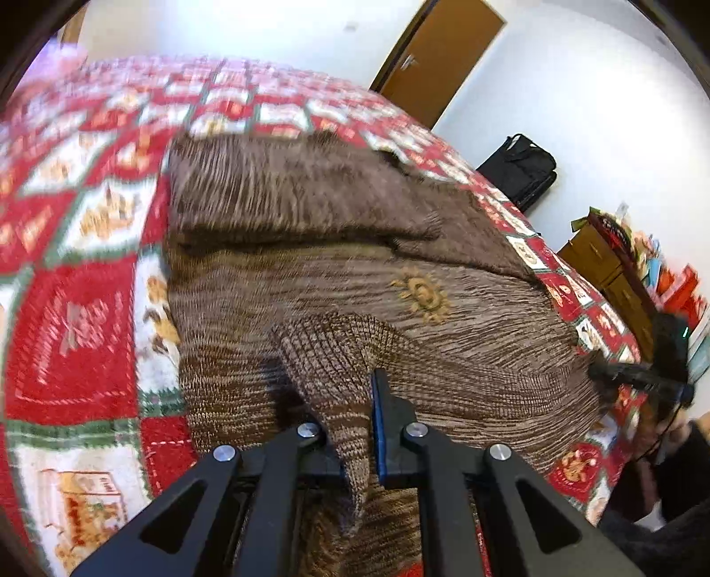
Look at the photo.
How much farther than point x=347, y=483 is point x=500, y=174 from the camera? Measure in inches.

My estimate is 67.3 inches.

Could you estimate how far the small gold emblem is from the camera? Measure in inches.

Somewhere near 7.7 inches.

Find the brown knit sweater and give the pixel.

x=310, y=266

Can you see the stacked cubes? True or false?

False.

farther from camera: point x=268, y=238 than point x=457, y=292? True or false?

False.

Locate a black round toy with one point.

I'd need a view that shows the black round toy, and this one doesn't.

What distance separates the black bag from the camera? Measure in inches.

It's 65.1 inches away.

